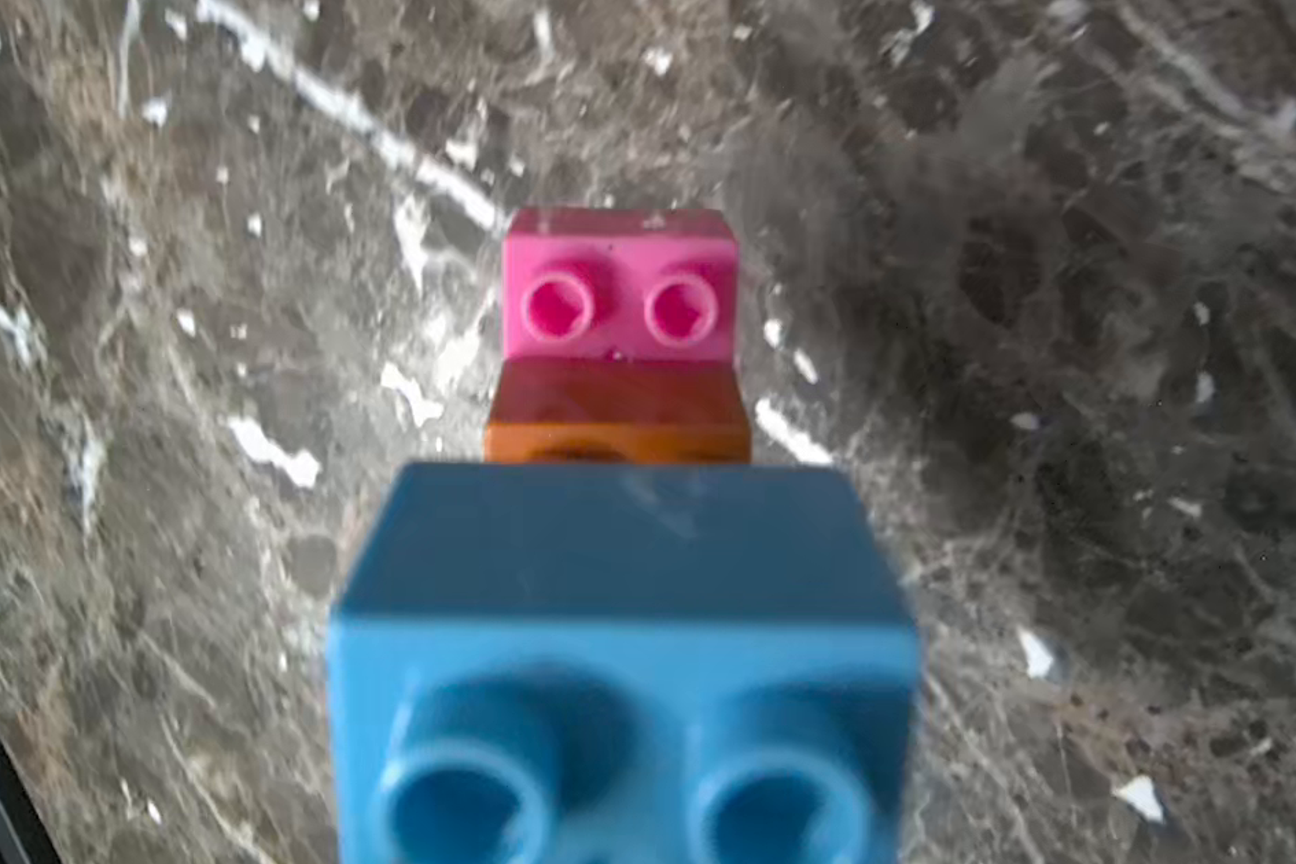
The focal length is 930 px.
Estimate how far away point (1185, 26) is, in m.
0.164
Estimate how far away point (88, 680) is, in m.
0.267
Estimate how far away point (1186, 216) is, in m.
0.165
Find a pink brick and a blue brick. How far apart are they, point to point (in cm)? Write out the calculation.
Pink brick: pixel (615, 283), depth ≈ 12.3 cm
Blue brick: pixel (625, 655), depth ≈ 5.0 cm
Gap across the image ≈ 2.0 cm
Depth gap = 12.3 − 5.0 = 7.3 cm
Straight-line distance = √(gap across the image² + depth gap²) = √(2.0² + 7.3²) = 7.6 cm
